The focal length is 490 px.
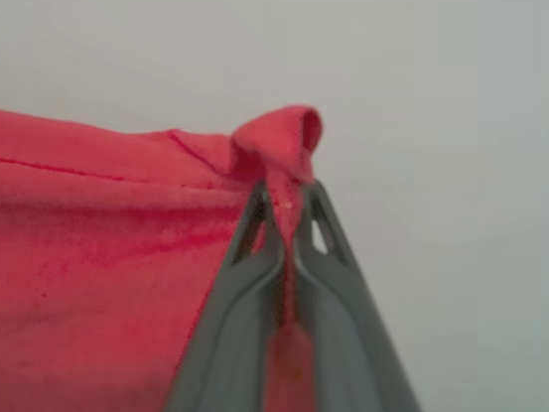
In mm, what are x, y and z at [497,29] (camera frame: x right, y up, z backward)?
(159, 126, -330)

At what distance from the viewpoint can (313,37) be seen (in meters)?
0.352

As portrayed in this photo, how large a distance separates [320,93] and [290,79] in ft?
0.083

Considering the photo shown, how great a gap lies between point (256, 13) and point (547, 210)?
27.6 centimetres

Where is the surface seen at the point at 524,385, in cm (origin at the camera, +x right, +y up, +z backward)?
(24.2, -17.4, -47.5)

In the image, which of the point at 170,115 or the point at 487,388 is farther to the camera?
the point at 487,388

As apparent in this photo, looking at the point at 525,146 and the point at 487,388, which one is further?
the point at 487,388

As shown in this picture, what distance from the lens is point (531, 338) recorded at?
445 mm

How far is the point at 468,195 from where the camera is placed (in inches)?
15.17

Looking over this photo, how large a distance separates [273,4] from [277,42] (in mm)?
28

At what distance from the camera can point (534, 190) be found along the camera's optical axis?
1.226 feet

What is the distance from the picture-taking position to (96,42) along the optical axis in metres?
0.373

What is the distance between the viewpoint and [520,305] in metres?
0.429

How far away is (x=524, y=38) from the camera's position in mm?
328

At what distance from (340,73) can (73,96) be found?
219mm

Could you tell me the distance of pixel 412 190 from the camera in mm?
391

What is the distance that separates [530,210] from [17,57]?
1.424 ft

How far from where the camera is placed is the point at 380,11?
0.342 m

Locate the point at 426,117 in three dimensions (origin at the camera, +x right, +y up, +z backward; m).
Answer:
(0.116, 0.068, -0.363)

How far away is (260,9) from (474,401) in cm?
42.8
